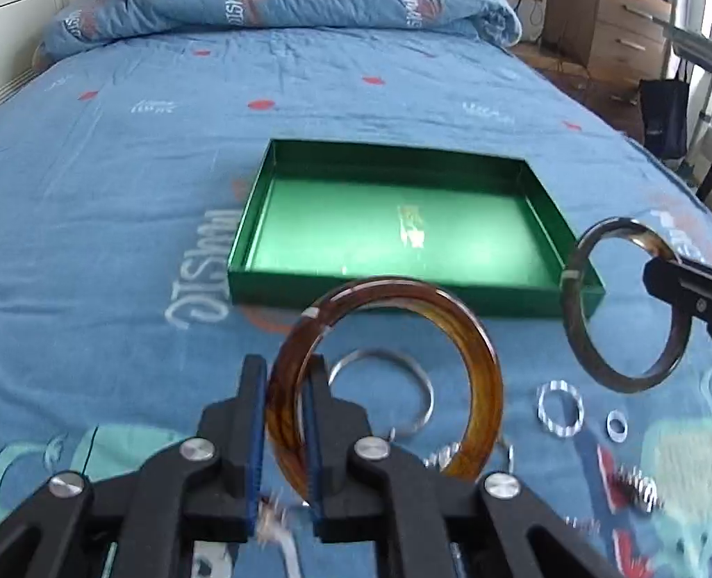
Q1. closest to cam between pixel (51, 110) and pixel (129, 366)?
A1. Pixel (129, 366)

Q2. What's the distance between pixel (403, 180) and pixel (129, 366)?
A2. 336 mm

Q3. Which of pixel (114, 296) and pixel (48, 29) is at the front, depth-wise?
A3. Pixel (114, 296)

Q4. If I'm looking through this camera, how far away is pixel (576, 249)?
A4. 159 mm

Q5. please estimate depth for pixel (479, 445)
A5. 117 mm

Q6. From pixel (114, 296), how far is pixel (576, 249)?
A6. 319 mm

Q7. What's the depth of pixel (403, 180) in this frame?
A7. 459 mm

